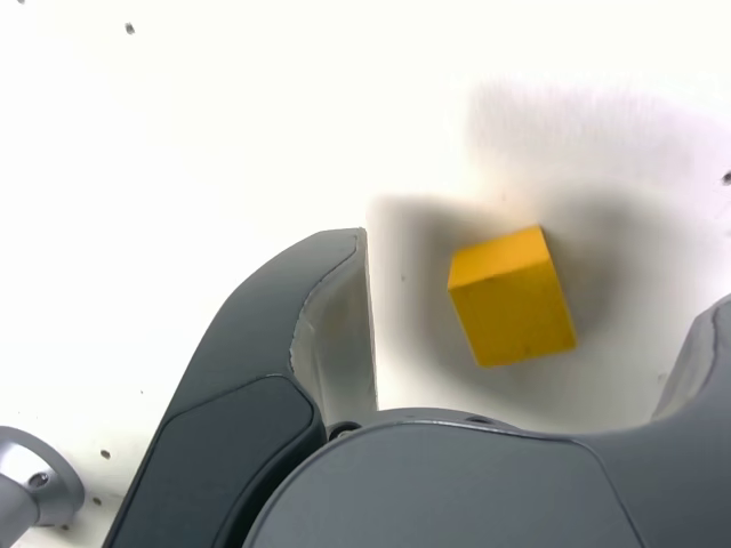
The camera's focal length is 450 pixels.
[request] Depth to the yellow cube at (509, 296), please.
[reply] 179 millimeters
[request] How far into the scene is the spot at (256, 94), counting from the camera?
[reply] 202 millimeters
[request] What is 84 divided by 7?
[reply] 12
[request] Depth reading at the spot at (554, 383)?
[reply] 229 millimeters
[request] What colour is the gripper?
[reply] Dark grey
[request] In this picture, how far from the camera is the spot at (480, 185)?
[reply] 196 millimeters
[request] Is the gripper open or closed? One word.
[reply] Open
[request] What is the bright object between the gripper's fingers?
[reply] It is a plain yellow-orange cube.
